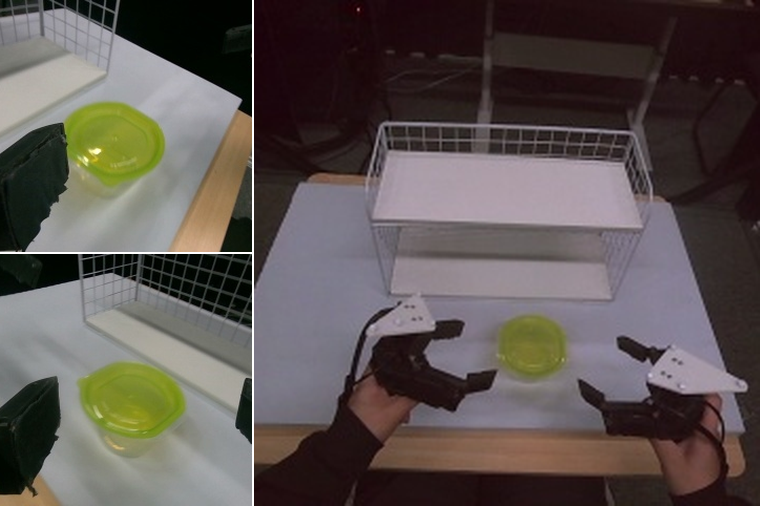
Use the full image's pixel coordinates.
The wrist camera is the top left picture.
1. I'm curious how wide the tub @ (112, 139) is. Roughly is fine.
10cm
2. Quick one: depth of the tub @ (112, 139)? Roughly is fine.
24cm
